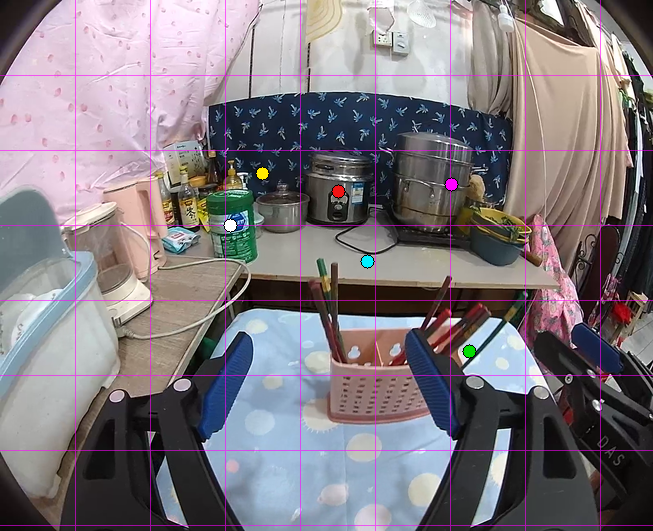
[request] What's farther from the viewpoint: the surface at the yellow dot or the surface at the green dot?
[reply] surface at the yellow dot
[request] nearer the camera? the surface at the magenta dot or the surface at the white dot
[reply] surface at the white dot
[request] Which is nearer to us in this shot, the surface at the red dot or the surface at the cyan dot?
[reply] surface at the cyan dot
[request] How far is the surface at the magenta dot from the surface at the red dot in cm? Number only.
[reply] 38.0
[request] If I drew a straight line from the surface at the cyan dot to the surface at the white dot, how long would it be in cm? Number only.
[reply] 38.6
